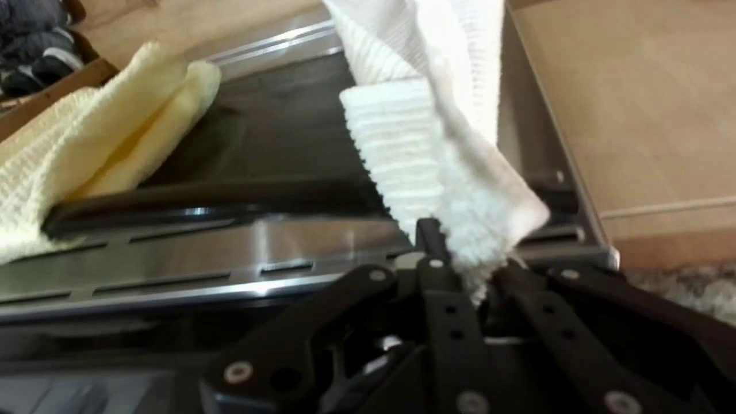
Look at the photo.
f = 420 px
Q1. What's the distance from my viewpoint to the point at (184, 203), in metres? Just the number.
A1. 0.276

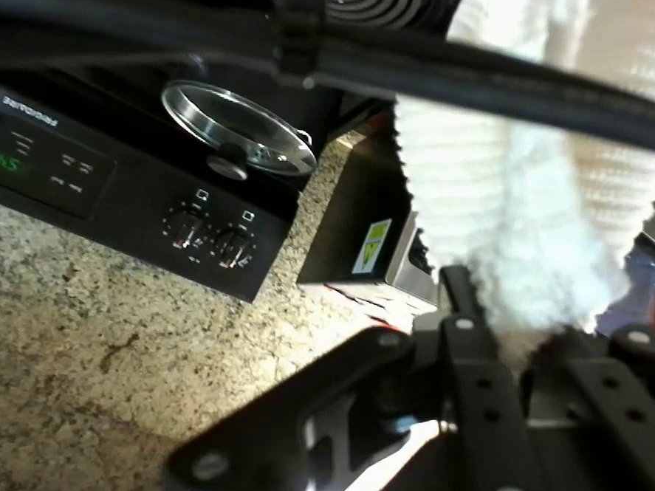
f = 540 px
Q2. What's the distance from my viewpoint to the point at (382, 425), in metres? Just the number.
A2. 0.122

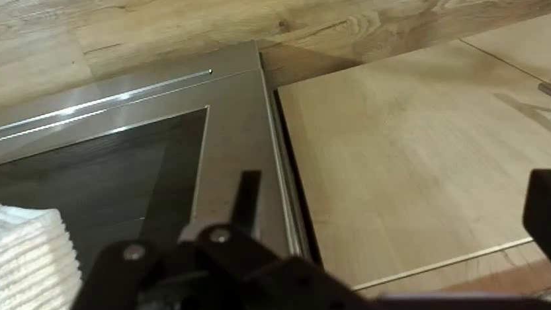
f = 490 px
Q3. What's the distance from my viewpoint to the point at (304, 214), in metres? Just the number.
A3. 0.556

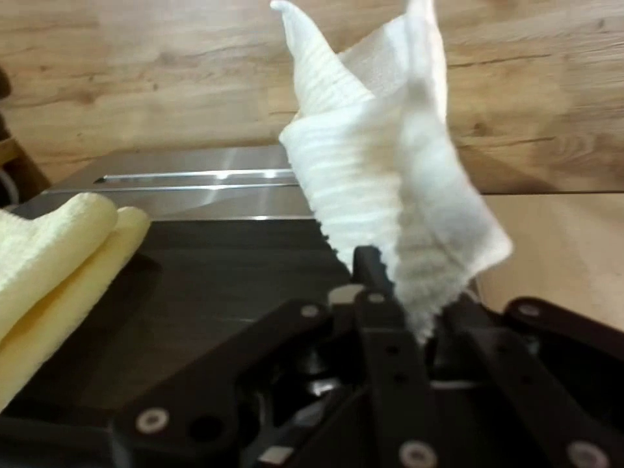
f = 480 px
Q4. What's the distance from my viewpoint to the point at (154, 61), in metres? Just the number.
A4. 1.008

